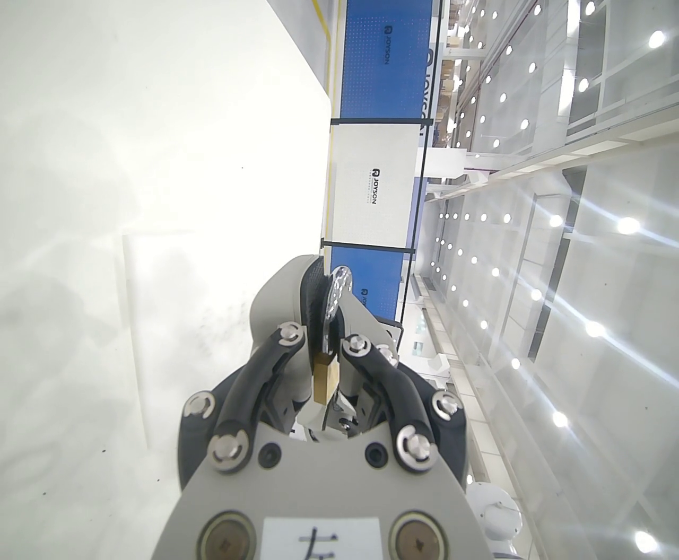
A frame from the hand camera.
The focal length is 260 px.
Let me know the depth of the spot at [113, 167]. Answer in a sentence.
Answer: The photo places the spot at [113, 167] at a depth of 16 centimeters.
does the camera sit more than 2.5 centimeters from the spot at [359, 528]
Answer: Yes
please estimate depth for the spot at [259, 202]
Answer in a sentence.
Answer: The spot at [259, 202] appears at a camera distance of 35 centimeters.
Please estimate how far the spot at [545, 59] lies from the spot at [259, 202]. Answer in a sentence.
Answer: The direct distance between the spot at [545, 59] and the spot at [259, 202] works out to 586 centimeters.
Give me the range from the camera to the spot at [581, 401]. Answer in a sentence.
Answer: In camera coordinates, the spot at [581, 401] has a depth of 318 centimeters.
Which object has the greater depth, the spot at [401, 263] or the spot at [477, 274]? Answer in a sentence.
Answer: Between the spot at [401, 263] and the spot at [477, 274], the greater distance from the camera belongs to the spot at [477, 274].
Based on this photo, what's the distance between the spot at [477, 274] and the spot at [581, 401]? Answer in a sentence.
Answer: A straight line from the spot at [477, 274] to the spot at [581, 401] would be 308 centimeters long.
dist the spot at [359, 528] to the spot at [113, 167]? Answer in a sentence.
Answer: Measured in 3D, the distance from the spot at [359, 528] to the spot at [113, 167] is 22 centimeters.
